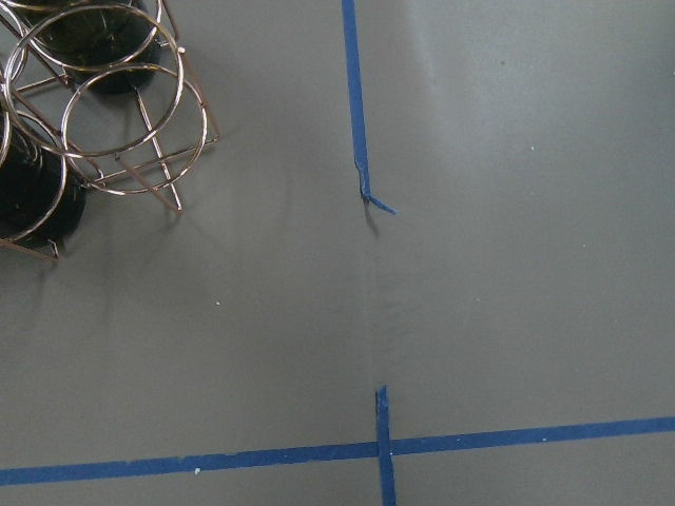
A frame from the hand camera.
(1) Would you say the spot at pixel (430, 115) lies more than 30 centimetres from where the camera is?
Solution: Yes.
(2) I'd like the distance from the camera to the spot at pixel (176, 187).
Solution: About 35.5 centimetres.
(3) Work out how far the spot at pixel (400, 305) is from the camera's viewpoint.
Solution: About 34.9 centimetres.
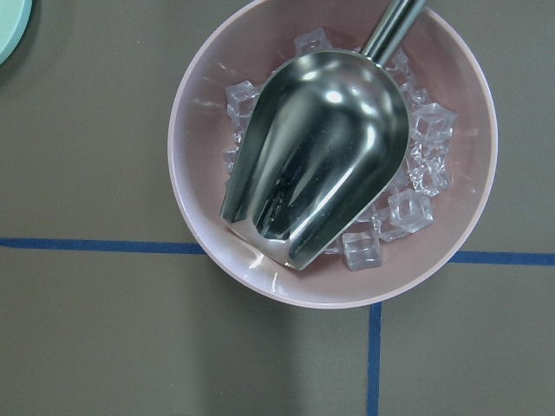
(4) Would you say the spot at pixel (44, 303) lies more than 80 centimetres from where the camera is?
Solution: No.
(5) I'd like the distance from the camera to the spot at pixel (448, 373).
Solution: About 33.9 centimetres.
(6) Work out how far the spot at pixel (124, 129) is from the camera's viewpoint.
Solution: About 36.1 centimetres.
